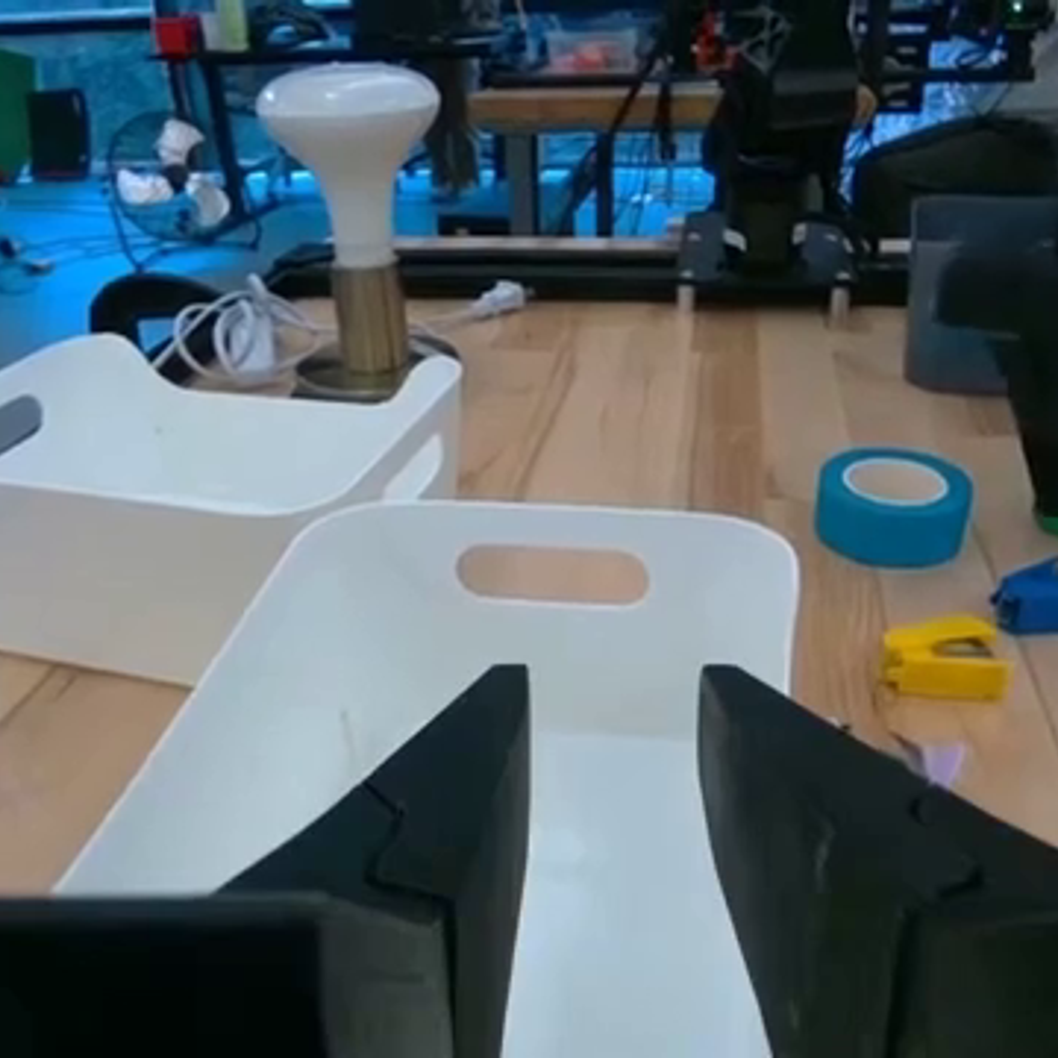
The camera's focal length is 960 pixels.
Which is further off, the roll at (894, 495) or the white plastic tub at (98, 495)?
the roll
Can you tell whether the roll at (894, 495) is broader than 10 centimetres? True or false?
false
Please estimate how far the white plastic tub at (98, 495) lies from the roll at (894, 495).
30.2 centimetres
